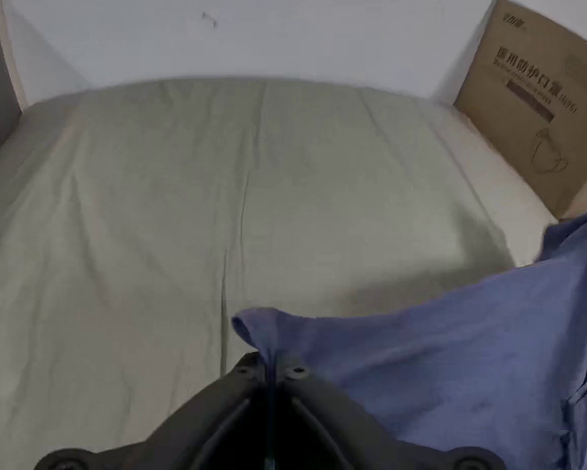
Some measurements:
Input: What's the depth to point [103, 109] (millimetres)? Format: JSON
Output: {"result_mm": 546}
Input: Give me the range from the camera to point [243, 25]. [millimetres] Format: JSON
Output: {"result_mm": 630}
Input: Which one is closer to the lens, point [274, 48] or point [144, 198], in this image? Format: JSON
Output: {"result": "point [144, 198]"}
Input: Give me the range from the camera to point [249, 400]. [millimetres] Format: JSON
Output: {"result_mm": 78}
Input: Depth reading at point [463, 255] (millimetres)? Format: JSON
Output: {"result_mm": 435}
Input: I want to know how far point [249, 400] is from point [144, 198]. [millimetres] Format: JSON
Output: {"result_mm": 390}
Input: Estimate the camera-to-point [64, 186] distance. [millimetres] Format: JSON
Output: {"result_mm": 379}
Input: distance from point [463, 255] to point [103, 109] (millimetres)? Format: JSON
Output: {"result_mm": 814}
